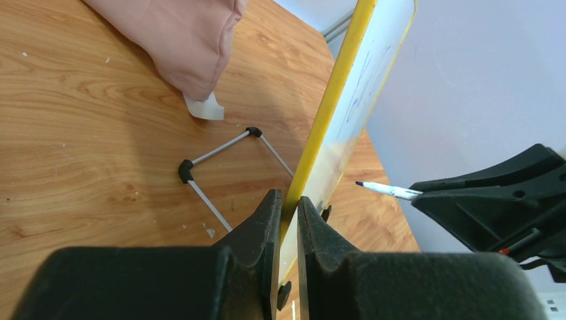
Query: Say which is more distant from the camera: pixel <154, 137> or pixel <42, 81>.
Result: Pixel <154, 137>.
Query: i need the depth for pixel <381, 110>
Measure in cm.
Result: 87.1 centimeters.
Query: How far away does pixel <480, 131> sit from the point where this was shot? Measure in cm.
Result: 73.7 centimeters.
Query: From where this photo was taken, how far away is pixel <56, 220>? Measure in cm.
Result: 20.5 centimeters.
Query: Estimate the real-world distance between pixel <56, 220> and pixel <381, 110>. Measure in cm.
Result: 82.1 centimeters.
